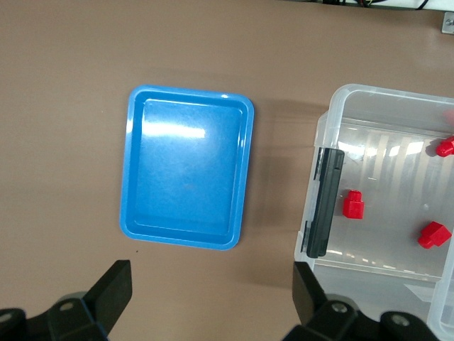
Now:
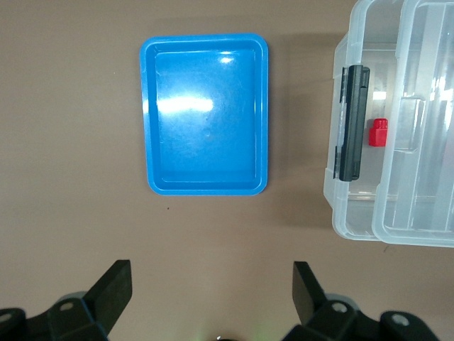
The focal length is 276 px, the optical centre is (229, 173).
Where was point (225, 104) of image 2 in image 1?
[206, 156]
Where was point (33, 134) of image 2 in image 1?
[9, 159]
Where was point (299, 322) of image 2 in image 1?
on the gripper
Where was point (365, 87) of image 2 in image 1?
[339, 168]
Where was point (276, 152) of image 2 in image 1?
[251, 209]
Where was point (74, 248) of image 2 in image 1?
[31, 281]
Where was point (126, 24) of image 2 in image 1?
[121, 68]
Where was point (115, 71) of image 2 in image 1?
[103, 110]
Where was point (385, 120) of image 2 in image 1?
[359, 193]
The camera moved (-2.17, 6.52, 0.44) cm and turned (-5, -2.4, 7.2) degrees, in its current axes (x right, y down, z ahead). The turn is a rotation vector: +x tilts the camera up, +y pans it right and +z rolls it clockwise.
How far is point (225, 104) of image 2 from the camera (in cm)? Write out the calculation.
In image 1: (206, 156)
Lens distortion: small
With the camera's turn undone = (206, 156) rotated by (5, 2.4, -7.2) degrees = (214, 134)
Disparity in y = 134 − 104 = 30 px
Pixels from centre = 134 − 173 = -39 px
Depth = (focal length × move down − pixels from centre × move ahead) ÷ disparity = (276 × 6.52 − (-39) × 0.44) ÷ 30 = (1799.52 − (-17.16)) ÷ 30 = 1816.68 ÷ 30 = 60.6 cm
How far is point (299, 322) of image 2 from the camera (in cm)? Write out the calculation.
In image 1: it moves with the camera, so can't triangulate
Estimated depth ≈ 68.6 cm
